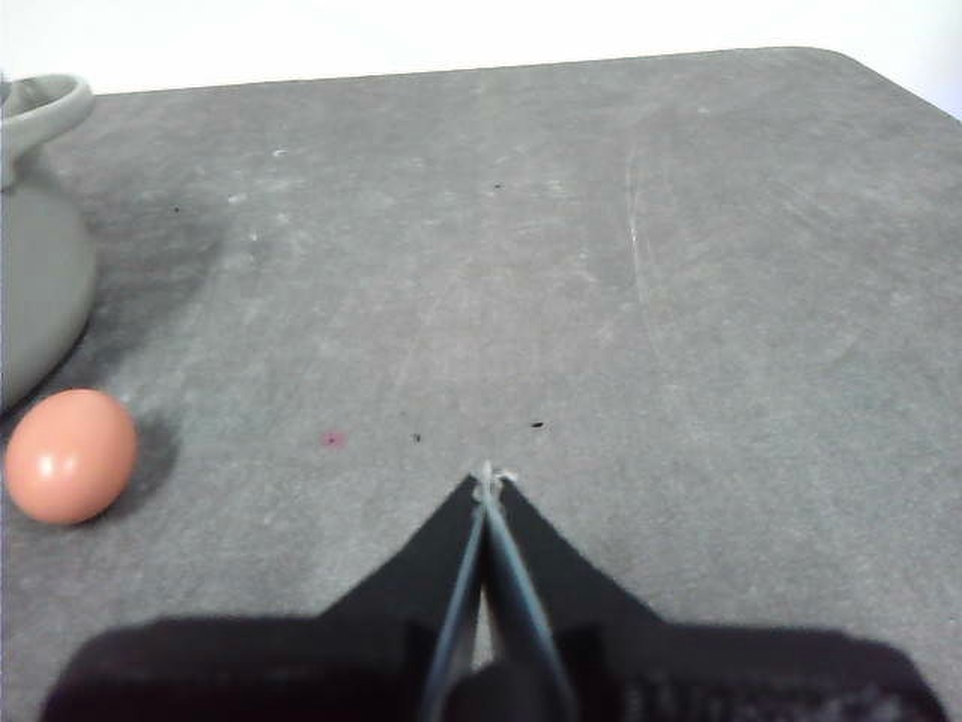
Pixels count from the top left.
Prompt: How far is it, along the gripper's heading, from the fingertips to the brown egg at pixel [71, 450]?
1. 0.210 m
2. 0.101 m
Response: 2.

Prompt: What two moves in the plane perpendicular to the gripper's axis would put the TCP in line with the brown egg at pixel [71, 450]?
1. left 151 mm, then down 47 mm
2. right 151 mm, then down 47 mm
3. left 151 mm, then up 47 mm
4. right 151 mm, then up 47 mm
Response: 1.

